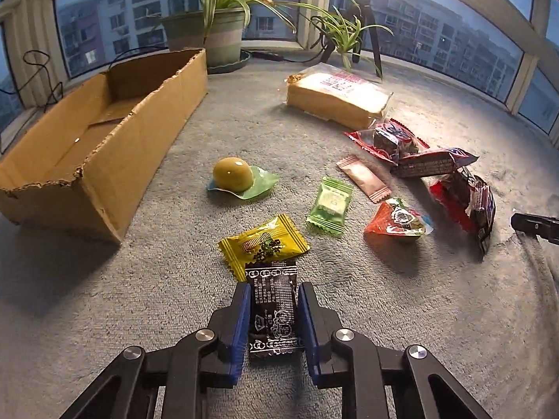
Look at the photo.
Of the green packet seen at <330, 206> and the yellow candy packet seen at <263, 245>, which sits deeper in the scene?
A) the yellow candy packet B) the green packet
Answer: B
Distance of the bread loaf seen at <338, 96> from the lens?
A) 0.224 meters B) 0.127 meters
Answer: A
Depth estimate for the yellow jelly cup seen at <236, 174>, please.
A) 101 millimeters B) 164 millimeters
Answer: B
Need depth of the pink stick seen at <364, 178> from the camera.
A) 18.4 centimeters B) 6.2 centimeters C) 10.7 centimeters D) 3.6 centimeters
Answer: A
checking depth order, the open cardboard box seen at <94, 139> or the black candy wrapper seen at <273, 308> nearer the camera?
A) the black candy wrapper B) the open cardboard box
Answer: A
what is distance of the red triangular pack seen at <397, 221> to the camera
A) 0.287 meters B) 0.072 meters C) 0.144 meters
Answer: C
